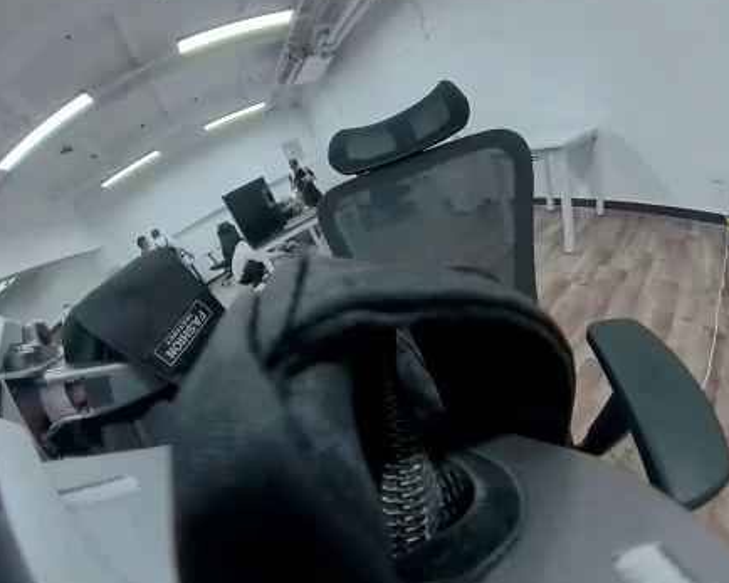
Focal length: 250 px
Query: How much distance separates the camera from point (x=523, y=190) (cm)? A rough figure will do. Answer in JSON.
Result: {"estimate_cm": 44}
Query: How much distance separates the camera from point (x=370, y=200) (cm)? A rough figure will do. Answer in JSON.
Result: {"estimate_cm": 61}
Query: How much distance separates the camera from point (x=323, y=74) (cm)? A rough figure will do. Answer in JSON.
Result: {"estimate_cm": 392}
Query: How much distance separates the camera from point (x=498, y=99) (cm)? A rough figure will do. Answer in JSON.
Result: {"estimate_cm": 196}
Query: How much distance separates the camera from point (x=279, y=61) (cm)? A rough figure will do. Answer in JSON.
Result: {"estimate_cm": 292}
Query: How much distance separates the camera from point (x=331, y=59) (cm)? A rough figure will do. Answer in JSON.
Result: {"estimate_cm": 329}
